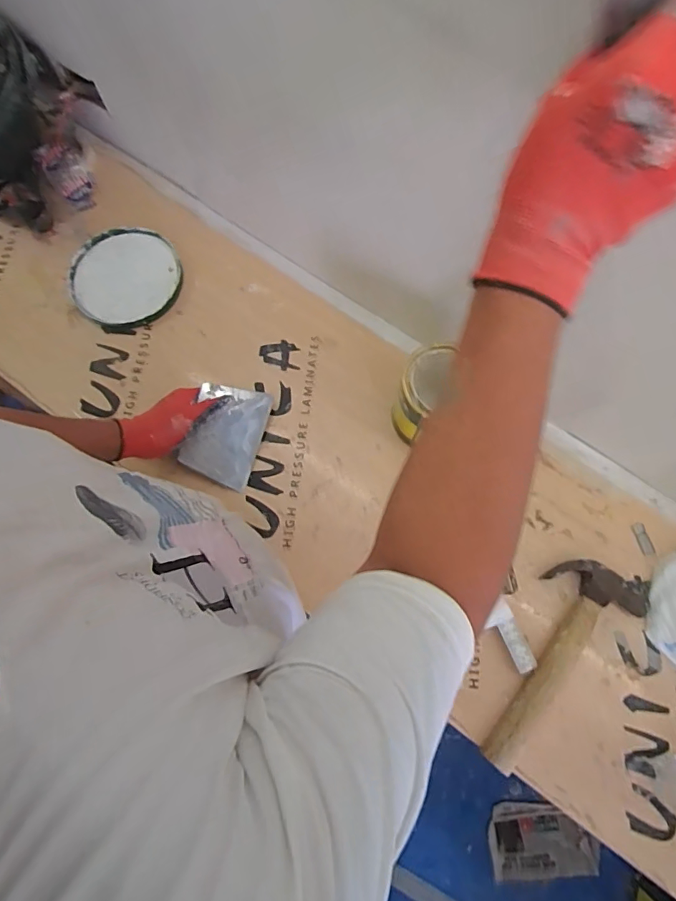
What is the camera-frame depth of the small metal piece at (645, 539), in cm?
67.0
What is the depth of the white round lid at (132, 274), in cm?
76.9
